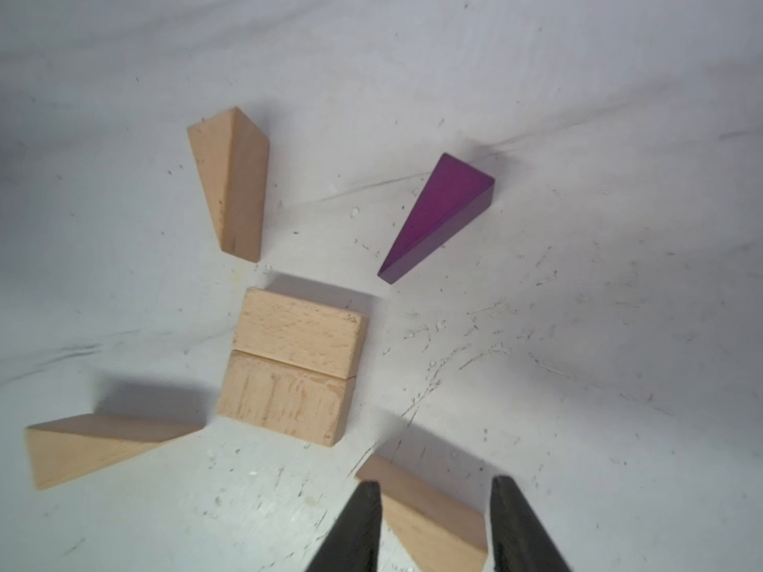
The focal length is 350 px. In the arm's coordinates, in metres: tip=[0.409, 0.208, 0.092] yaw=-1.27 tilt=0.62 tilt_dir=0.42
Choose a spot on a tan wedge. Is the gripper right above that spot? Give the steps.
Tan wedge: at (436, 528)
Where the gripper would land: (448, 437)
Offset right in the image ~ -0.003 m
Offset up in the image ~ -0.027 m
Image right, in the arm's axes = (cos(yaw), sin(yaw)) = (cos(-1.27), sin(-1.27)) = (0.296, -0.955)
Image up, in the arm's axes = (-sin(yaw), cos(yaw)) = (0.955, 0.296)
Move = offset right * image right + offset up * image up = -0.003 * (0.296, -0.955) + (-0.027) * (0.955, 0.296) = (-0.027, -0.005) m
Goal = tip + move = (0.409, 0.208) + (-0.027, -0.005) = (0.382, 0.203) m
Length of the move = sqrt((-0.027)**2 + (-0.005)**2) = 0.027 m
Lined up (within 0.02 m)? 0.027 >= 0.02, so no
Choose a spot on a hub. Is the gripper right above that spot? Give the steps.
Hub: at (292, 361)
Where the gripper would land: (448, 437)
Offset right in the image ~ -0.075 m
Offset up in the image ~ 0.034 m
Image right, in the arm's axes = (cos(yaw), sin(yaw)) = (cos(-1.27), sin(-1.27)) = (0.296, -0.955)
Image up, in the arm's axes = (-sin(yaw), cos(yaw)) = (0.955, 0.296)
Move = offset right * image right + offset up * image up = -0.075 * (0.296, -0.955) + 0.034 * (0.955, 0.296) = (0.010, 0.082) m
Goal = tip + move = (0.409, 0.208) + (0.010, 0.082) = (0.419, 0.290) m
Length of the move = sqrt(0.010**2 + 0.082**2) = 0.083 m
Lined up (within 0.02 m)? 0.083 >= 0.02, so no
